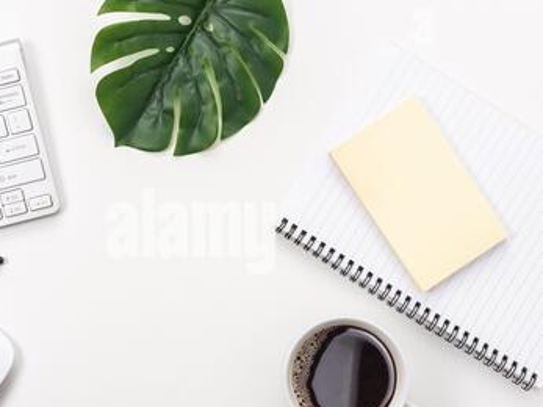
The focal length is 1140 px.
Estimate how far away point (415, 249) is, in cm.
85.4
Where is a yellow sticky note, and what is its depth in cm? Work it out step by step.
Position in the image: (420, 194)
Edge pixels: (374, 124), (467, 265)
Apparent size = √((467 - 374)² + (265 - 124)²) = 169 px
Actual size ≈ 12.6 cm
Distance from the camera = focal length · actual size / apparent size = 1140 · 12.6 / 169 = 85.0 cm
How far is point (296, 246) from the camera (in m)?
0.871
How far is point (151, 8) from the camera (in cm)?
86.2
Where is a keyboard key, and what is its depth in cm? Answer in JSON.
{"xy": [17, 174], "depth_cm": 86.3}
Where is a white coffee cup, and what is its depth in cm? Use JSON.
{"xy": [395, 401], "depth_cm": 82.4}
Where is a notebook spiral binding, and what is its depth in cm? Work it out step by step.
Position in the image: (409, 307)
Edge pixels: (280, 226), (534, 385)
Apparent size = √((534 - 280)² + (385 - 226)²) = 300 px
Actual size ≈ 22.6 cm
Distance from the camera = focal length · actual size / apparent size = 1140 · 22.6 / 300 = 85.9 cm
